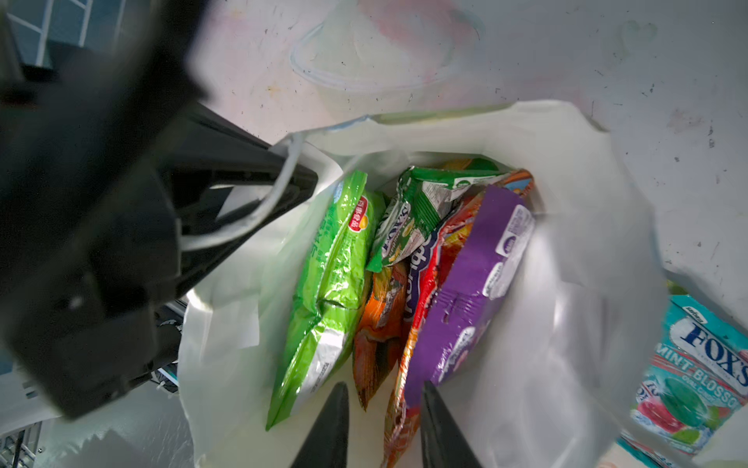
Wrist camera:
- would moving the green packet near (333, 285) left put more distance between it and the gripper? True or false?
- true
- Give the sideways direction in the photo in which the purple packet near (471, 295) must be moved to align with the gripper.
- left
